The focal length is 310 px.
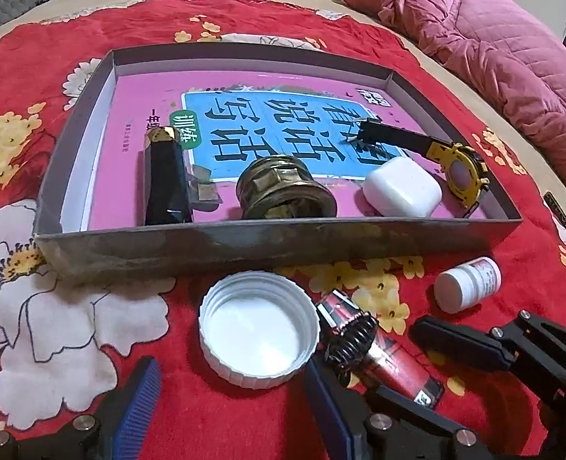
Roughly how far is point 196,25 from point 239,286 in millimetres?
375

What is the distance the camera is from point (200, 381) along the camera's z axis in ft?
0.352

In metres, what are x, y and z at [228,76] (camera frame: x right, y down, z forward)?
(-0.045, -0.146, 0.260)

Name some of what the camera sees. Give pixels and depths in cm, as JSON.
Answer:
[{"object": "shallow grey cardboard tray", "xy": [278, 244], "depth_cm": 13.2}, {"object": "yellow-and-black wristwatch", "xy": [457, 169], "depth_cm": 20.8}, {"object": "plush red blanket", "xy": [238, 458], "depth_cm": 8.9}, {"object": "glossy pink booklet", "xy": [139, 97], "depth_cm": 21.3}, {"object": "smooth white rounded case", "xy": [401, 194], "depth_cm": 16.9}, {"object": "round brass-coloured fitting", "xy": [286, 187], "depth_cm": 12.0}]

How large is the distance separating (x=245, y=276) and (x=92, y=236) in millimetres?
65

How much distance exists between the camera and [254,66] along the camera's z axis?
276mm

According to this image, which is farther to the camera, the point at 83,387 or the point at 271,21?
the point at 271,21

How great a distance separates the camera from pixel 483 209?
22.1cm

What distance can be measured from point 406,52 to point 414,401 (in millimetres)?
628

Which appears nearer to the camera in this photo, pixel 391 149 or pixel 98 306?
pixel 98 306

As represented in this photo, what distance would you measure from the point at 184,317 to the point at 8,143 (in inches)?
8.08

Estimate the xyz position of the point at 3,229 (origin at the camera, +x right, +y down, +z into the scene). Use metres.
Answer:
(-0.146, -0.008, 0.112)

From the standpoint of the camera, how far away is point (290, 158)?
0.451 ft

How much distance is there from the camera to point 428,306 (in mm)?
162

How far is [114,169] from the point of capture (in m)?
0.159

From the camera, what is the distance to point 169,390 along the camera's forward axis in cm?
10.1

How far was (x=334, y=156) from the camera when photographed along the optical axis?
0.208 m

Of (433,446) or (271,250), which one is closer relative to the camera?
(433,446)
